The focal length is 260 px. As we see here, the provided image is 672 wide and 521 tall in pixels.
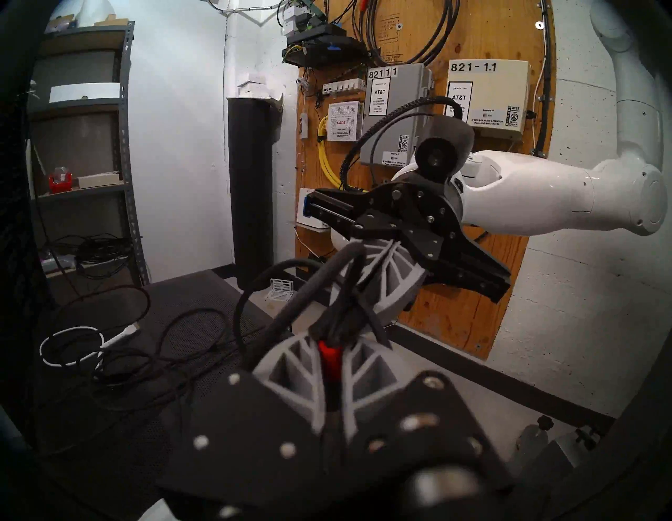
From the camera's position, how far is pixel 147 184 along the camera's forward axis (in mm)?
1319

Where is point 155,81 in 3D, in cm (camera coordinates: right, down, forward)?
(-98.7, -97.8, 117.2)

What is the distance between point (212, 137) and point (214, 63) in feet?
1.506

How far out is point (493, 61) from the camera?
25.13 inches

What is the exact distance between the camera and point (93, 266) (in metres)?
0.995

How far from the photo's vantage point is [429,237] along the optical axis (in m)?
0.165

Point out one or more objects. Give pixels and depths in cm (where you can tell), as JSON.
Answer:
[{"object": "grey box", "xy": [410, 87], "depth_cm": 81.6}, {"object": "aux cable", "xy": [329, 358]}, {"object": "white notice", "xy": [344, 121], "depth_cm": 111.2}, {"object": "beige wall box", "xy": [488, 97], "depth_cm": 68.7}]

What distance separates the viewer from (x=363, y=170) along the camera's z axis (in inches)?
46.02

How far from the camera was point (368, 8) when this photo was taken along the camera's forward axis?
0.928 meters

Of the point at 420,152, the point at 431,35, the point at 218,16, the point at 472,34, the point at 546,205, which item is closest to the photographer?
the point at 420,152

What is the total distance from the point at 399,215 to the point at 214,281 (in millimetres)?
415

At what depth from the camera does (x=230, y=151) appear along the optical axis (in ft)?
4.860

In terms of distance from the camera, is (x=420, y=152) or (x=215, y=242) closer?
(x=420, y=152)

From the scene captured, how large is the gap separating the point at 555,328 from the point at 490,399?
16.17 inches

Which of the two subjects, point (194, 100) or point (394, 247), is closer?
point (394, 247)

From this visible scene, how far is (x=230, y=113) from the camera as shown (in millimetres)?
1401

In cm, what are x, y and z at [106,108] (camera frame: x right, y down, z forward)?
(-106.4, -70.2, 94.0)

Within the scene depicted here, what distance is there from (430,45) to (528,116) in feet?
1.385
